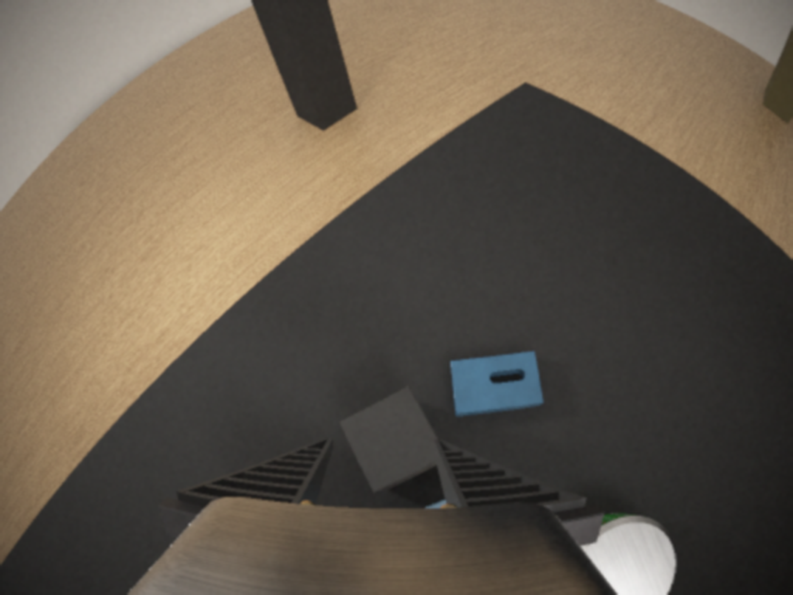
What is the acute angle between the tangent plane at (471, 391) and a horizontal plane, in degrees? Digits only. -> 0
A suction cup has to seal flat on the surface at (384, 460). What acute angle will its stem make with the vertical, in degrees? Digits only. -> 0
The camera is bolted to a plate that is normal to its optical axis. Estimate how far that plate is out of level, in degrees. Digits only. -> 29
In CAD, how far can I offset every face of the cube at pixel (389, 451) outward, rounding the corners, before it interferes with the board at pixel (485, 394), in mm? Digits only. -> 19
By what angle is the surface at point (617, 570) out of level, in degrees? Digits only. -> 0
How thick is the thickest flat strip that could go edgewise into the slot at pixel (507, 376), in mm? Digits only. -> 9
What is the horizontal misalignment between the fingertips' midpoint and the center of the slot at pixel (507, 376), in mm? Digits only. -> 88
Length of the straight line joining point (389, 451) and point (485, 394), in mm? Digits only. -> 81
